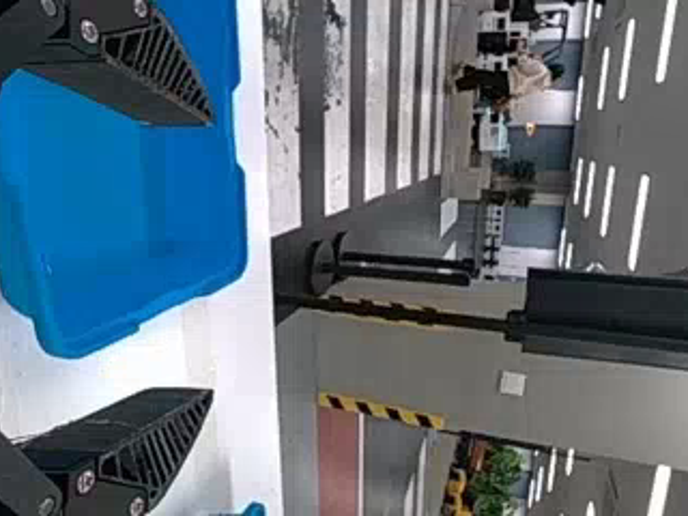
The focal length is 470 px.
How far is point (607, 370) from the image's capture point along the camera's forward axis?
7.487 ft

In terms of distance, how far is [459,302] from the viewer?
2.732 m

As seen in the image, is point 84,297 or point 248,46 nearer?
point 84,297

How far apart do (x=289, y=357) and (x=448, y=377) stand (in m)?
0.901

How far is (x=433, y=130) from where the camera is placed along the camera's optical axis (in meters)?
5.668

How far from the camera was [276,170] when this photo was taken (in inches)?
88.19

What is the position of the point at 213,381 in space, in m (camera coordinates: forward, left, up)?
(0.616, 0.167, -0.160)

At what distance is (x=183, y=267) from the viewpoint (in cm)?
48.4

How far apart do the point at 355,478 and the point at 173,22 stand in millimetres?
4053

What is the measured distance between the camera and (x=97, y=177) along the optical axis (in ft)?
1.411

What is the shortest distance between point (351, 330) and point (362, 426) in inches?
61.01

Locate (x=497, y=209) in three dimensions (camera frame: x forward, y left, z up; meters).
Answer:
(12.174, -4.125, 1.296)

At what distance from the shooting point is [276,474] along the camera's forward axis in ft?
2.641

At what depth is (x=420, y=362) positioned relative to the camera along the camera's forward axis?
2658 mm

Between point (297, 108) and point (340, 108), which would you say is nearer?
point (297, 108)

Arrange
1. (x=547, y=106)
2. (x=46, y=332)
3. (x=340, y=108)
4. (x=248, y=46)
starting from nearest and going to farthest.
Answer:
(x=46, y=332)
(x=248, y=46)
(x=340, y=108)
(x=547, y=106)

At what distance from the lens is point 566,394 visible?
2.385 meters

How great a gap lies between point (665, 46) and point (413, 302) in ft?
16.417

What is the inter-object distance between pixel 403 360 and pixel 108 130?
95.79 inches

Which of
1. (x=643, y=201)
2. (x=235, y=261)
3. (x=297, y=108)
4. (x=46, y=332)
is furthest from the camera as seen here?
(x=643, y=201)

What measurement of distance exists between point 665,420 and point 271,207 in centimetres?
223.9

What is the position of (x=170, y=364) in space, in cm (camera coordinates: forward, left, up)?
(53.9, 19.3, -12.0)

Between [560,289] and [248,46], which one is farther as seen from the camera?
[560,289]
